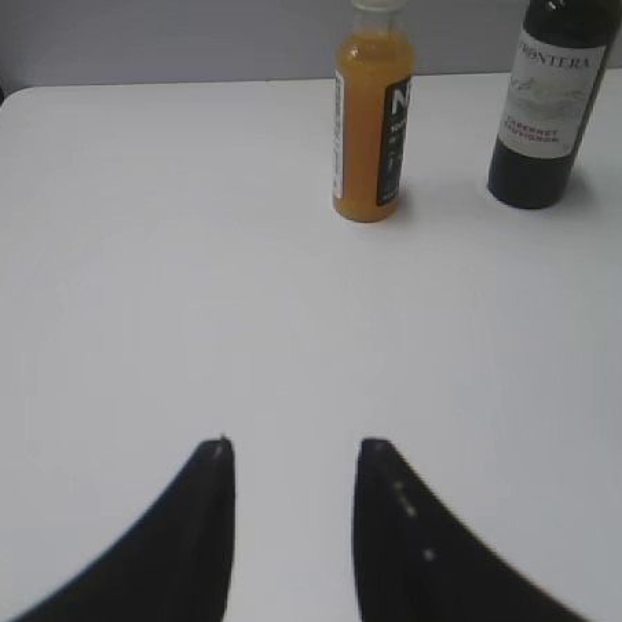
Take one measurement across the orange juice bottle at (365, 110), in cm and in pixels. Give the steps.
Actual size ≈ 4.9 cm
Edges: (335, 108), (408, 113)
Size in pixels = √((408 - 335)² + (113 - 108)²) = 73 px
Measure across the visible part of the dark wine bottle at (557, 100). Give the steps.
Actual size ≈ 5.6 cm
Edges: (509, 89), (591, 109)
Size in pixels = √((591 - 509)² + (109 - 89)²) = 84 px
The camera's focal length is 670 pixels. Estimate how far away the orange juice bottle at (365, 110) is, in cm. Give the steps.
Distance = focal length × actual size / size in pixels = 670 × 4.9 / 73 = 45.0 cm
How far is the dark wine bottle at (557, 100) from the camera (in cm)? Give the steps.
Distance = focal length × actual size / size in pixels = 670 × 5.6 / 84 = 44.7 cm
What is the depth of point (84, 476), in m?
0.360
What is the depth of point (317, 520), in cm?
34.4
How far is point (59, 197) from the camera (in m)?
0.527
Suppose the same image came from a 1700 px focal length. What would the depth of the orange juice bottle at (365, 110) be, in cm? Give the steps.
Distance = focal length × actual size / size in pixels = 1700 × 4.9 / 73 = 114.1 cm
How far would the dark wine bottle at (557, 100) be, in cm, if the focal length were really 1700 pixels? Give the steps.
Distance = focal length × actual size / size in pixels = 1700 × 5.6 / 84 = 113.3 cm
